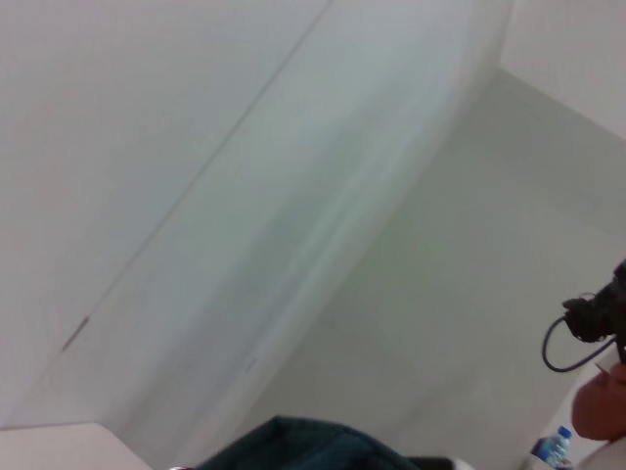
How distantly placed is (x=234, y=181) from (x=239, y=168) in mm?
18

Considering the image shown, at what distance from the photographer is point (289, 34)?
623 millimetres

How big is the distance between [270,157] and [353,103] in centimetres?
20.6

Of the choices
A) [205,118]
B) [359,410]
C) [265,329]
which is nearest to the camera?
[205,118]

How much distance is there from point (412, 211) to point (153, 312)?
3.529 ft

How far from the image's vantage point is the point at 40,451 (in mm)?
672

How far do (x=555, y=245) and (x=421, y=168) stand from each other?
16.90 inches

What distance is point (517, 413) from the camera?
161.4cm

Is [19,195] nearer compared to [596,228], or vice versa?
[19,195]

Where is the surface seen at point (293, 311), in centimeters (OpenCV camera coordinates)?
(-2.9, 17.3, 138.3)

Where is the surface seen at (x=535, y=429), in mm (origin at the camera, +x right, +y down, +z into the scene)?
(611, 513, 1608)

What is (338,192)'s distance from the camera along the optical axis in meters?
1.109

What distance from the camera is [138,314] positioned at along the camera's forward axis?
2.369 feet

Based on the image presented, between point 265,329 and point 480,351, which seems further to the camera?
point 480,351

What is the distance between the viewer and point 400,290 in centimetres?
166.6

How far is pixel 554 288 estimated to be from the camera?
1652mm

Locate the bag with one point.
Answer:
[304, 446]

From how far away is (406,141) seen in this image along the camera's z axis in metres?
1.311
